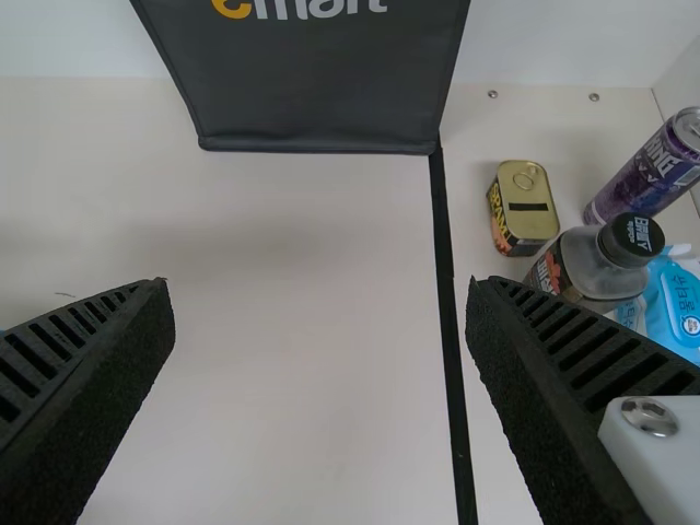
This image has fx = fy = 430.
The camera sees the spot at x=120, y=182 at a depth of 52 cm.
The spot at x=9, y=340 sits 8 cm from the camera.
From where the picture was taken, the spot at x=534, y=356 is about 8 cm away.
